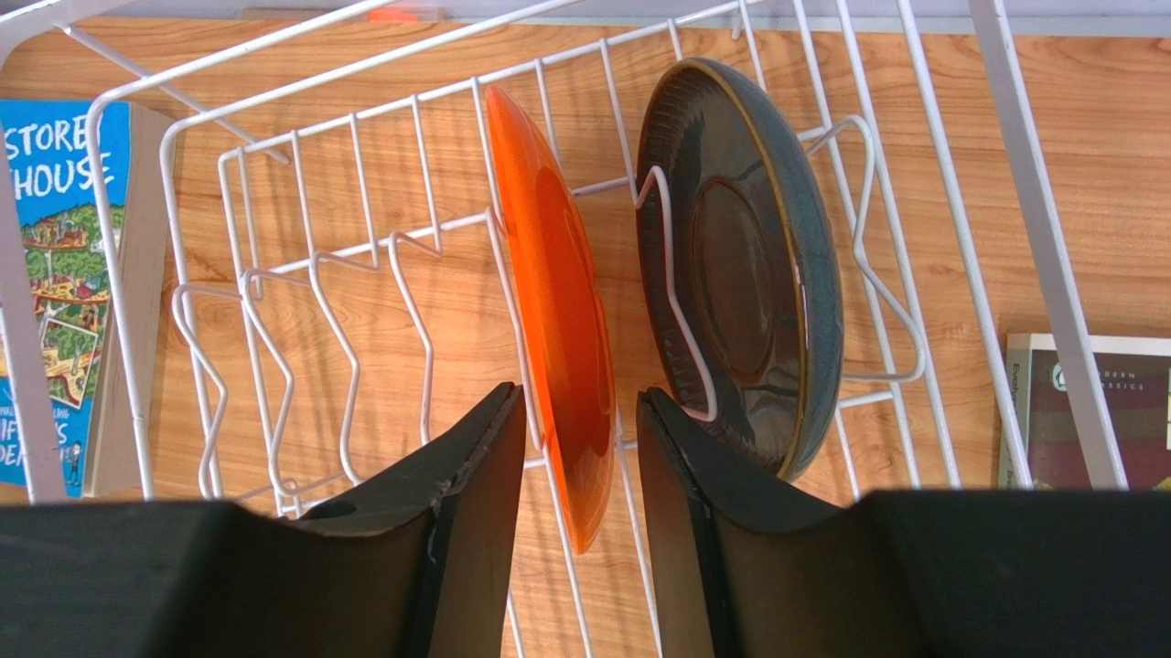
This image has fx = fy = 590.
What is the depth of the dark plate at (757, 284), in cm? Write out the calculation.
Real span ≈ 11.6 cm
Edges: (696, 58), (804, 468)
Span in pixels = √((804 − 696)² + (468 − 58)²) = 424 px
Distance from the camera = focal length × real span ÷ span in pixels = 590 × 11.6 ÷ 424 = 16.1 cm
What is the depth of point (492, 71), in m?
0.286
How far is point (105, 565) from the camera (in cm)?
3.2
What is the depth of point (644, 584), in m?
0.269
